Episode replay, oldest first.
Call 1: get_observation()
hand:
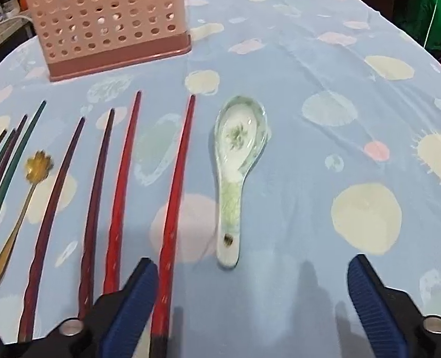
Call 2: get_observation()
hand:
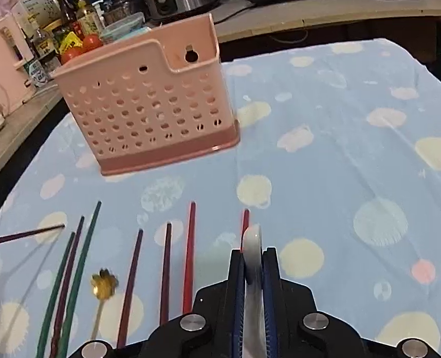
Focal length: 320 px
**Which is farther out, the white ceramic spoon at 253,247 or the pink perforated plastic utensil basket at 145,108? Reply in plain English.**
The pink perforated plastic utensil basket sits farther back.

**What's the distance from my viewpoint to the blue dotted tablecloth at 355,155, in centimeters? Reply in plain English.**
The depth is 29.8 centimeters.

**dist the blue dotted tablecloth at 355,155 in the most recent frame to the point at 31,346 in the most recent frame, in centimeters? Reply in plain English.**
Around 37.5 centimeters.

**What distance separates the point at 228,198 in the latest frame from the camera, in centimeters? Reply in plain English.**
Looks like 30.5 centimeters.

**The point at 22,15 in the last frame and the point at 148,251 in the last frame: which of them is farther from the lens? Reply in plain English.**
My answer is the point at 22,15 in the last frame.

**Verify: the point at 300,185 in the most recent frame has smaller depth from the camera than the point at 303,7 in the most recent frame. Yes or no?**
Yes.

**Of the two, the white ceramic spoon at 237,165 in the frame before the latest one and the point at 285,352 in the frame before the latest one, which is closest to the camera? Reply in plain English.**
The point at 285,352 in the frame before the latest one, it seems.

